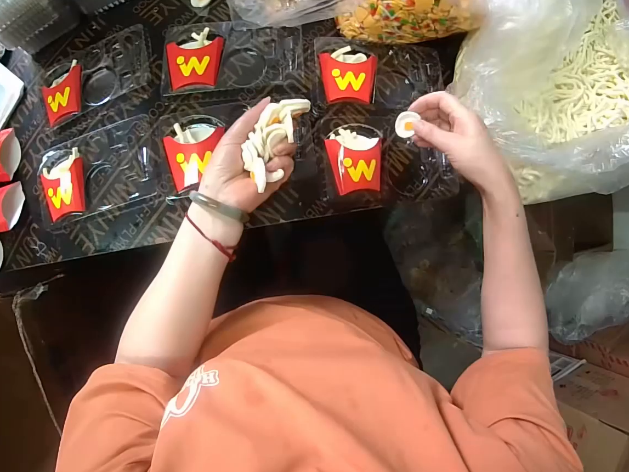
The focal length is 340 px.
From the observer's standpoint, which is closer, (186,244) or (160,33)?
(186,244)

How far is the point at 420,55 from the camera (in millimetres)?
452

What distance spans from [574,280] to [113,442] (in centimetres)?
145.9

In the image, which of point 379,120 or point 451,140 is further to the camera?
point 379,120

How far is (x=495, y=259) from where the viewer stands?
0.33 m

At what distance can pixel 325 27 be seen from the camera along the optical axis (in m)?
0.44

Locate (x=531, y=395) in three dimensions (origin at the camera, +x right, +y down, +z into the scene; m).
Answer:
(0.199, 0.152, 0.239)

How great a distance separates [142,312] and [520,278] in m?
0.41

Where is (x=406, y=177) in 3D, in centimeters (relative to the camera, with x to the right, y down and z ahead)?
(13.0, -8.3, 45.8)

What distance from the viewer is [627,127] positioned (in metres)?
0.31

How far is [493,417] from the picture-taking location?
23.1 centimetres

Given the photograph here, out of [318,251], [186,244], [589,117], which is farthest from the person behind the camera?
[318,251]

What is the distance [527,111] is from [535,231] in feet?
1.50

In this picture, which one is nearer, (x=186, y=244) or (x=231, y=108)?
(x=186, y=244)

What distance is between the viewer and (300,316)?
37.3 cm

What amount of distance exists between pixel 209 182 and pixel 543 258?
857mm

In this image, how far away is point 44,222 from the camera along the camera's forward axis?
36.6 centimetres

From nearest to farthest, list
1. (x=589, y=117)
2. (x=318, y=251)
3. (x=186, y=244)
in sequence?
(x=186, y=244), (x=589, y=117), (x=318, y=251)

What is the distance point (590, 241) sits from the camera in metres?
1.03

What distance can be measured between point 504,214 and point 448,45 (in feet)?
1.10

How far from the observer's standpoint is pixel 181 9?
0.41 meters

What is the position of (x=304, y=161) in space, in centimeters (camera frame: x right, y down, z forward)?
(-1.3, -9.4, 42.1)

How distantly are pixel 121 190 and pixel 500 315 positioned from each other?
0.50 m
